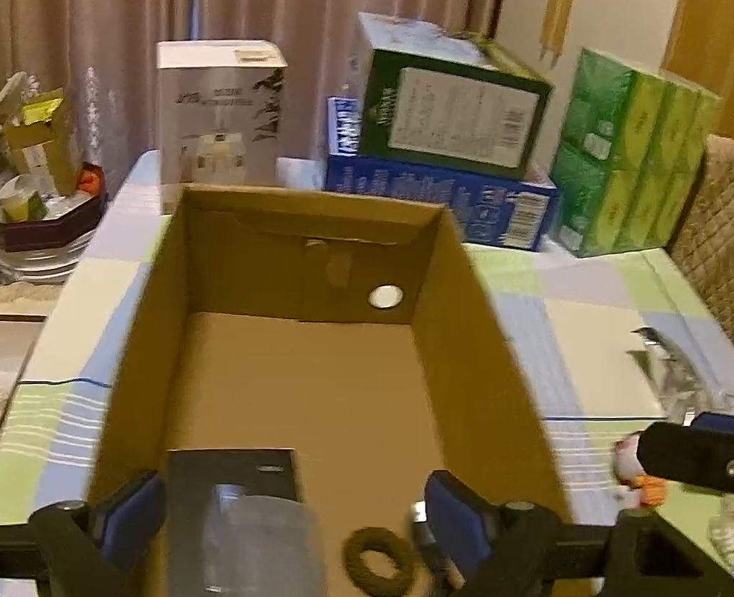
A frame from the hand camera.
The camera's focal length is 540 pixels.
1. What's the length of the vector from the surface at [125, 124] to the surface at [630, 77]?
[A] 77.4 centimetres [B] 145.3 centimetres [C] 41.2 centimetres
[B] 145.3 centimetres
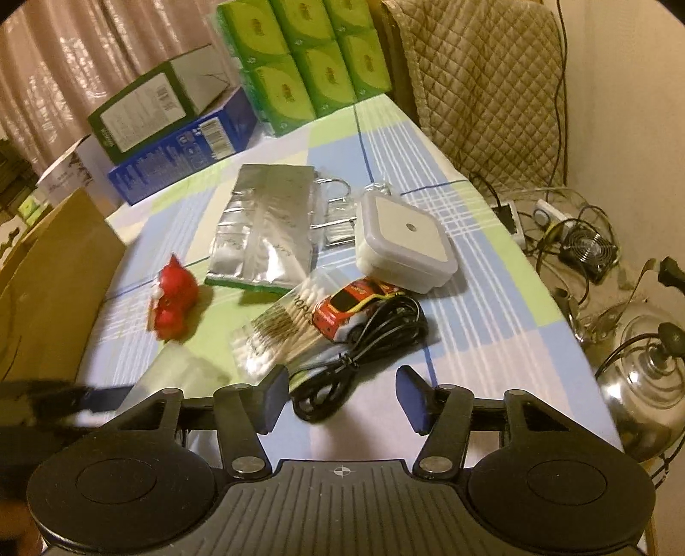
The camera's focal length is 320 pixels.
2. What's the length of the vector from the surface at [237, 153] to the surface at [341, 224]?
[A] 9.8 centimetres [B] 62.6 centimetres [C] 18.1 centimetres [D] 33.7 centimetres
[D] 33.7 centimetres
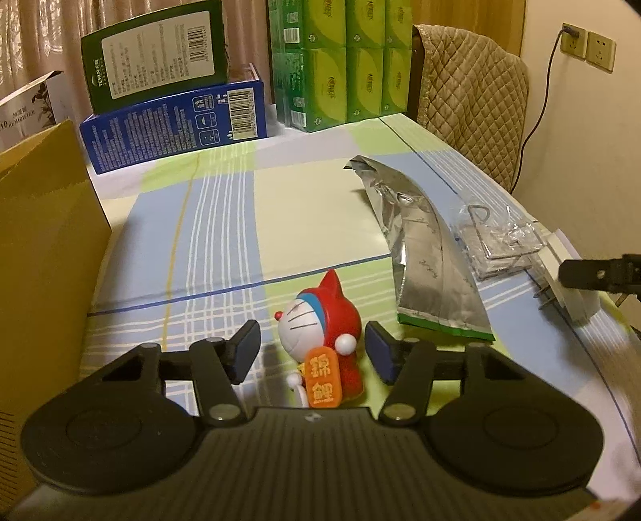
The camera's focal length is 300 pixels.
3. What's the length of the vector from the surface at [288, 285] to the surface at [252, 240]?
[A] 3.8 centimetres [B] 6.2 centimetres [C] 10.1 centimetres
[B] 6.2 centimetres
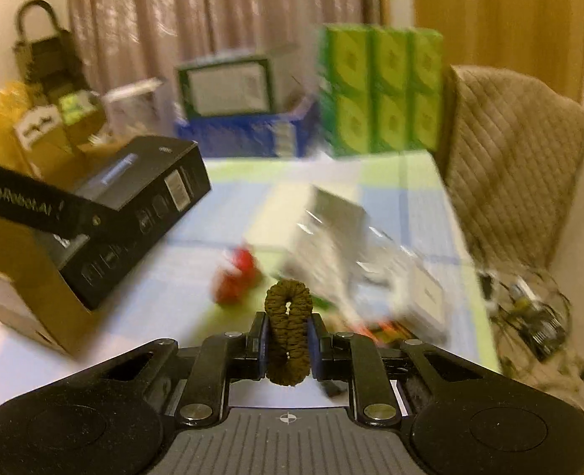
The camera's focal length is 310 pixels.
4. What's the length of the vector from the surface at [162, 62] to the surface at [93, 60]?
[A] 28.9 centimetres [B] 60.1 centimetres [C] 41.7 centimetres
[B] 60.1 centimetres
